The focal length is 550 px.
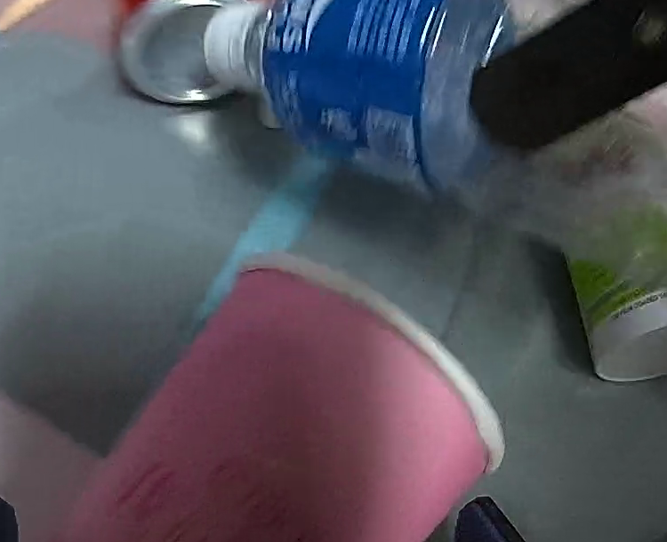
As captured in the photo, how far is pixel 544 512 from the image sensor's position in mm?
144

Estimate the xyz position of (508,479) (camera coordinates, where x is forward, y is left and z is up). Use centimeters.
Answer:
(14.8, -5.4, -5.9)

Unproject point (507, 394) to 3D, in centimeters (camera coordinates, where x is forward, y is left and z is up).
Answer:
(16.3, -5.5, -3.7)

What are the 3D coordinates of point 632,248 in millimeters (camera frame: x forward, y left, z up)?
(109, -67, 7)

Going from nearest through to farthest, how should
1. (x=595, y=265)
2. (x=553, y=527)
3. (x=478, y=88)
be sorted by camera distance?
1. (x=478, y=88)
2. (x=553, y=527)
3. (x=595, y=265)

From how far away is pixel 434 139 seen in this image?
0.373 ft

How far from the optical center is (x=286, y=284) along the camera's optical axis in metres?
0.090

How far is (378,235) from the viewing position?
0.189m

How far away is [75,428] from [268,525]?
87 millimetres

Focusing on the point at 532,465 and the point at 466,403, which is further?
the point at 532,465

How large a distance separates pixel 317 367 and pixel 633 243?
77 mm

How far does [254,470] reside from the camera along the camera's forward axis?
78 mm

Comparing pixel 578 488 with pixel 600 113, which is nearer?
pixel 600 113

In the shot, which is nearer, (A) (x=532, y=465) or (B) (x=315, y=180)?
(A) (x=532, y=465)

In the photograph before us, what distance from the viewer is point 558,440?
0.157 m

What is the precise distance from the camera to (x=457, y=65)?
0.348 ft

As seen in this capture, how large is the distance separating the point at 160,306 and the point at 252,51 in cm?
8.2

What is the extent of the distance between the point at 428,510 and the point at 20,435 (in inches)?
4.54

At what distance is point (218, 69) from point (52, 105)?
9.4 centimetres

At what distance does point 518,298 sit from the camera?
18.4cm

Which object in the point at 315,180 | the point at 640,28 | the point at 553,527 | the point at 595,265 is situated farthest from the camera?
the point at 315,180

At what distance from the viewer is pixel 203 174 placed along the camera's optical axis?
0.638 feet

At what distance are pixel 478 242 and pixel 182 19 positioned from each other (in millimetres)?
134
